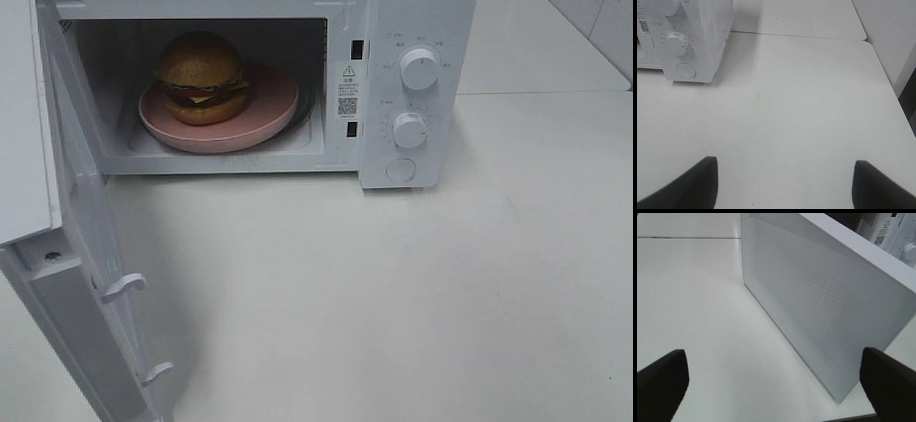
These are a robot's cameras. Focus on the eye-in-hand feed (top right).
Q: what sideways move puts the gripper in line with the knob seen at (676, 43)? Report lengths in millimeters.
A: left by 187
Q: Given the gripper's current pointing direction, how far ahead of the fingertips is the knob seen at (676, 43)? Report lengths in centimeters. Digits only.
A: 35.3
